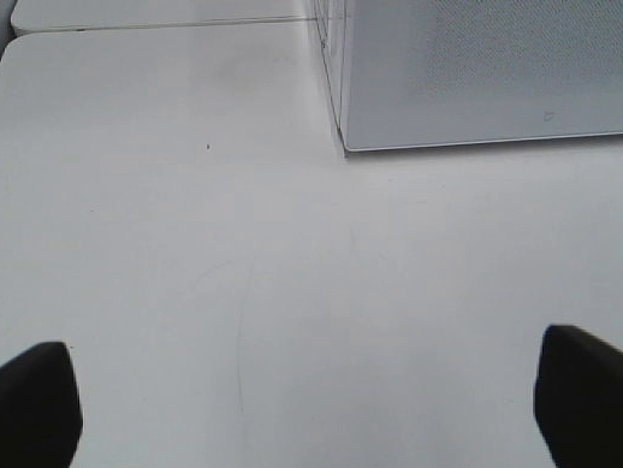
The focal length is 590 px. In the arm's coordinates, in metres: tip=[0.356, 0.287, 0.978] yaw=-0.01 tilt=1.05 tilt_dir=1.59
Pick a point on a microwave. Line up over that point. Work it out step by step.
Microwave: pixel (427, 72)
Where the gripper would land: below the picture
Offset right in the picture ≈ 0.090 m
Offset up in the picture ≈ 0.360 m
Picture right, in the arm's axes = (cos(yaw), sin(yaw)) = (cos(-0.01), sin(-0.01)) = (1.000, -0.010)
Picture up, in the arm's axes = (-sin(yaw), cos(yaw)) = (0.010, 1.000)
Move = offset right * picture right + offset up * picture up = 0.090 * (1.000, -0.010) + 0.360 * (0.010, 1.000) = (0.094, 0.359) m
New position = tip + move = (0.356, 0.287) + (0.094, 0.359) = (0.450, 0.646) m
Length of the move = sqrt(0.094^2 + 0.359^2) = 0.371 m
Already lined up (within 0.02 m)? 0.371 >= 0.02, so no
